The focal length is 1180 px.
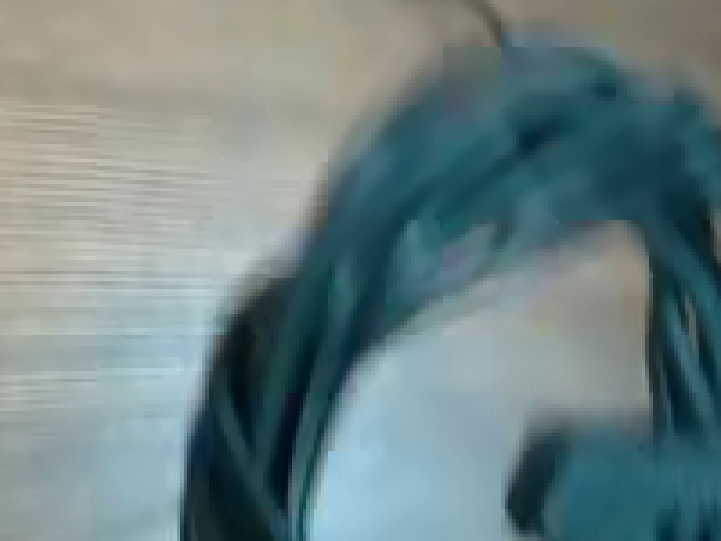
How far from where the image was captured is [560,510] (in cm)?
15.1

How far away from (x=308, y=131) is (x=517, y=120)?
0.21 m

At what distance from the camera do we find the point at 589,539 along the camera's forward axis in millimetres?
150

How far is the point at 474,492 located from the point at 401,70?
139mm

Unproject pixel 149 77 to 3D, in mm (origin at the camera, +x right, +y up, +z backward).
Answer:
(-57, 52, -314)

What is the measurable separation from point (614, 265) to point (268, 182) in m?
0.16

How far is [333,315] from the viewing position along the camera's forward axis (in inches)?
5.37

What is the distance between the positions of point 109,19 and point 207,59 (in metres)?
0.03

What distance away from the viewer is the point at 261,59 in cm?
34.0

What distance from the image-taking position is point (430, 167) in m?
0.14

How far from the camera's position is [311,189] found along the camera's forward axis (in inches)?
13.70

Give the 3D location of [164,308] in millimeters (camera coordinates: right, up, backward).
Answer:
(-52, -10, -310)

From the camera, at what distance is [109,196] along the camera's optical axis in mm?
302

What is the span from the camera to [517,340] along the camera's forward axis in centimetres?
40.2

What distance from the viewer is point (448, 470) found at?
0.38 metres

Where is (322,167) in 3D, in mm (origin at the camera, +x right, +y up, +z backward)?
(-12, 31, -352)
